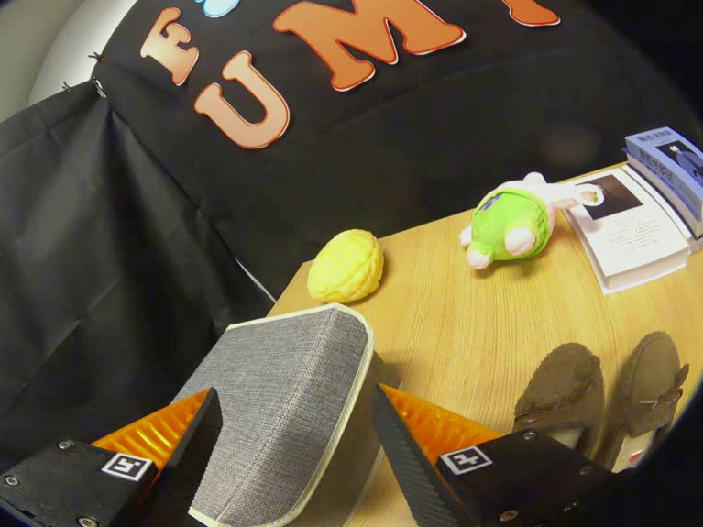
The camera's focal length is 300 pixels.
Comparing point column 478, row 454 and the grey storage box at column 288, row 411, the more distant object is the grey storage box at column 288, row 411.
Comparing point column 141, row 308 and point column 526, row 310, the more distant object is point column 141, row 308.
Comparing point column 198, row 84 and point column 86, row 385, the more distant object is point column 198, row 84.
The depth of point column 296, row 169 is 32.2 inches.
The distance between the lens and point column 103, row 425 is 21.5 inches.
